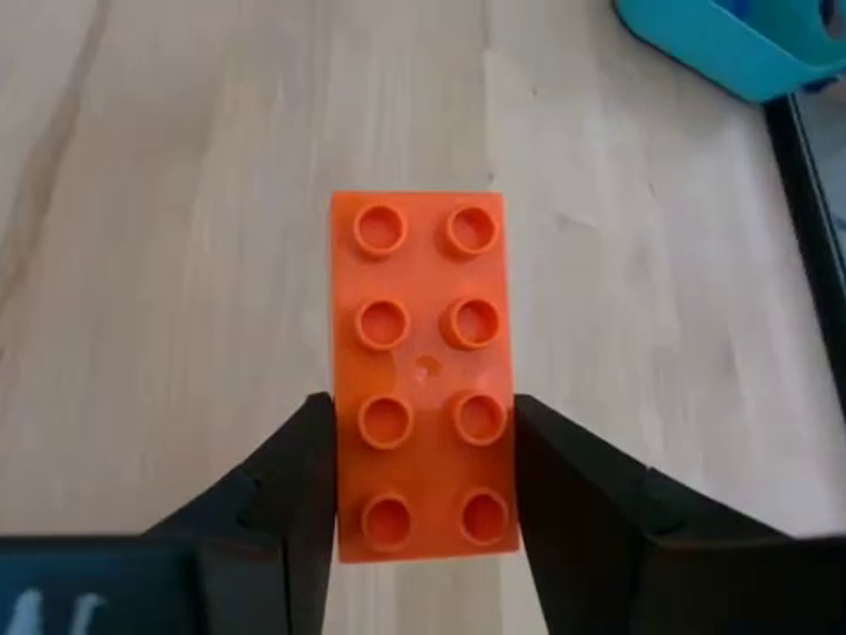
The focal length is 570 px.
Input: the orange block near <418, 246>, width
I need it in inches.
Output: Around 1.2 inches across.
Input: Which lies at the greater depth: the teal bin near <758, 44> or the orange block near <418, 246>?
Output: My answer is the teal bin.
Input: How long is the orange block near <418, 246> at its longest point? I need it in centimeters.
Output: About 6.2 centimeters, I think.
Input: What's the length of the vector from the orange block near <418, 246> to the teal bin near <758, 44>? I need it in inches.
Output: Around 17.4 inches, point to point.
